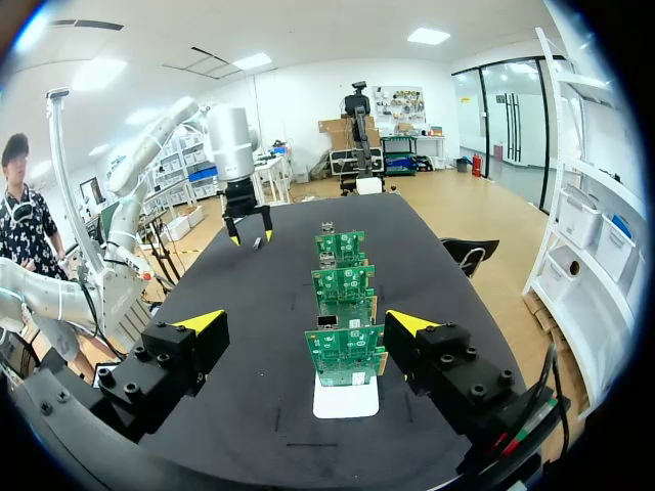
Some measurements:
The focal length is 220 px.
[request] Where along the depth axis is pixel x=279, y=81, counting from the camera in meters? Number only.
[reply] 3.41
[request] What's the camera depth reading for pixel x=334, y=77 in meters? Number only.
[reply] 3.33
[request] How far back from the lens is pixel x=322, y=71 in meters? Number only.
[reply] 3.28
